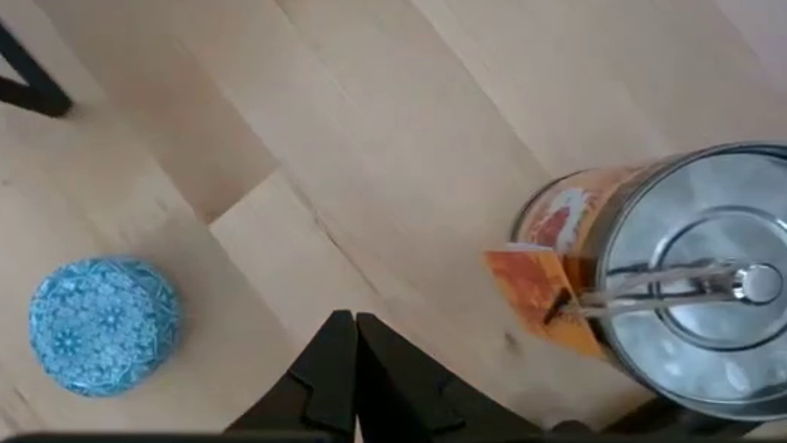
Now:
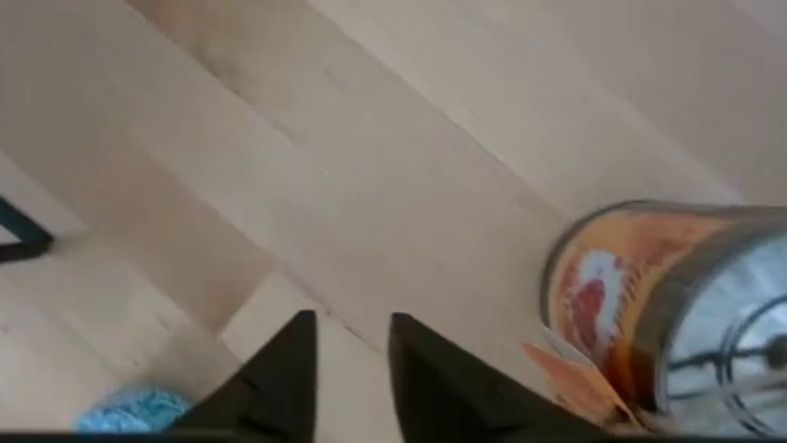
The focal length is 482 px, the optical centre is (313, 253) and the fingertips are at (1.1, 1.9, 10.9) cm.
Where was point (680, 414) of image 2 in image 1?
[613, 287]
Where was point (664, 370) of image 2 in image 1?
[604, 265]
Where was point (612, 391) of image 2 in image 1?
[560, 280]
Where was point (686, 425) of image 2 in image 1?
[616, 296]
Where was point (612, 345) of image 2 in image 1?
[567, 251]
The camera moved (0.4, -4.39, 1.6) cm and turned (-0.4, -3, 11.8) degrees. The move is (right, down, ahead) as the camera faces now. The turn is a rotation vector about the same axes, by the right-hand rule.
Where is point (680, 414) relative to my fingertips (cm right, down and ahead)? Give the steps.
In image 1: (613, 287)
Lens distortion: small
Without the rotation = (613, 287) rotated by (0.4, 3, -11.8) degrees = (649, 218)
Shift in y = 218 - 414 = -196 px
Pixels from centre = 218 - 253 = -35 px
Depth = (focal length * move down - pixels from centre * move ahead) / shift = (482 * (-4.39) - (-35) * 1.6) / (-196) = (-2115.98 - (-56)) / (-196) = -2059.98 / (-196) = 10.5 cm
Right of the camera = (x - centre x) * depth / focal length = (680 - 313) * 10.5 / 482 = 8.0 cm
Down from the camera = (y - centre y) * depth / focal length = (414 - 253) * 10.5 / 482 = 3.5 cm
Offset = (right, down, depth) - fingertips = (8.0, 3.5, 10.5) - (1.1, 1.9, 10.9) = (6.9, 1.6, -0.4) cm
Would the fingertips close on that exact spot? no
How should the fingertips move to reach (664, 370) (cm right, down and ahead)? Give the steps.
In image 1: (604, 265)
Lens distortion: small
Without the rotation = (604, 265) rotated by (0.4, 3, -11.8) degrees = (635, 198)
Shift in y = 198 - 370 = -172 px
Pixels from centre = 198 - 253 = -55 px
Depth = (focal length * move down - pixels from centre * move ahead) / shift = (482 * (-4.39) - (-55) * 1.6) / (-172) = (-2115.98 - (-88)) / (-172) = -2027.98 / (-172) = 11.8 cm
Right of the camera = (x - centre x) * depth / focal length = (664 - 313) * 11.8 / 482 = 8.6 cm
Down from the camera = (y - centre y) * depth / focal length = (370 - 253) * 11.8 / 482 = 2.9 cm
Offset = (right, down, depth) - fingertips = (8.6, 2.9, 11.8) - (1.1, 1.9, 10.9) = (7.5, 1.0, 0.9) cm
Would the fingertips close on that exact spot? no
